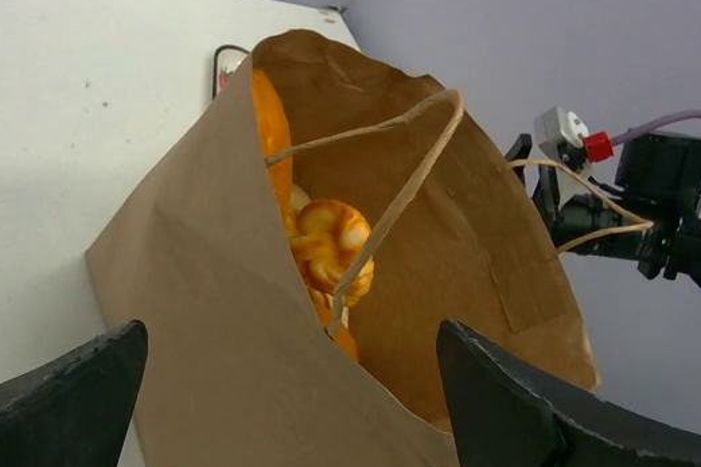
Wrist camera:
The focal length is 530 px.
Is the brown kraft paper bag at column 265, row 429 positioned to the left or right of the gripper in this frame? Left.
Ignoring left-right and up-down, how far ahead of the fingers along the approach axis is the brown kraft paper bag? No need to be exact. 3 cm.
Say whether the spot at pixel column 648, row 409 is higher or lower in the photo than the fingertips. Lower.
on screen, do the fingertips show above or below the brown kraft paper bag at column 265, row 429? Above.
